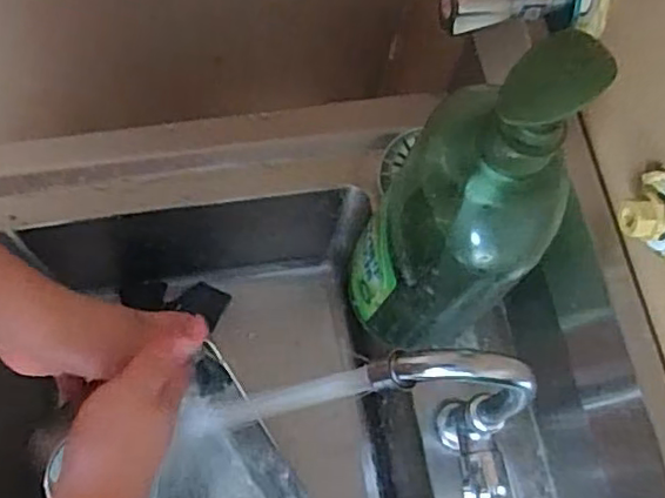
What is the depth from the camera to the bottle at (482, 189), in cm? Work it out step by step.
Edges: (578, 30), (389, 349)
True size parallel to the image plane: about 21.0 cm
Size in the image = sqrt((578 - 389)^2 + (349 - 30)^2) = 371 px
Focal length: about 710 px
Depth = focal length * true size / size in the image = 710 * 21.0 / 371 = 40.2 cm
